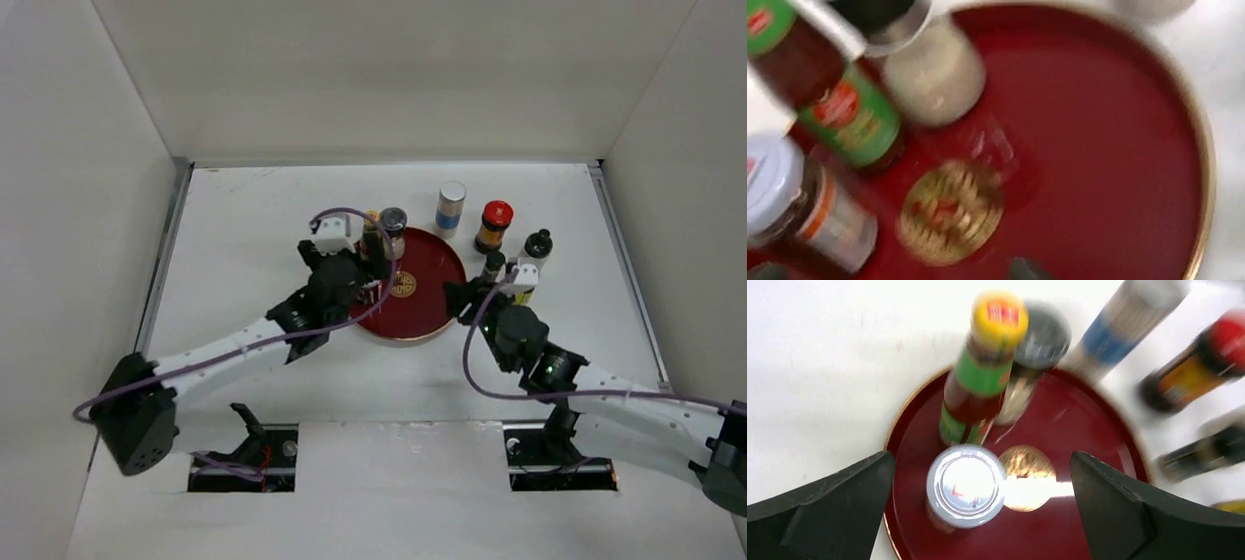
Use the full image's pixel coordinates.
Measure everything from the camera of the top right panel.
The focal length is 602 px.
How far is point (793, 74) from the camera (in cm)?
33.7
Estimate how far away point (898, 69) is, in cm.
37.0
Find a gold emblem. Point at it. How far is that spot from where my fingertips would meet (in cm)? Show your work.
Where the fingertips would meet: pixel (895, 275), depth ≈ 14.9 cm
Gold emblem: pixel (950, 212), depth ≈ 37.1 cm
Forward = object depth - fingertip depth = 37.1 - 14.9 = 22.2 cm
Right of the fingertips ≈ 2.6 cm
Down from the fingertips ≈ -1.0 cm
Straight-line distance = √(forward² + right² + down²) = √(22.2² + 2.6² + (-1.0)²) = 22.4 cm
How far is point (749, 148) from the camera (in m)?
0.340
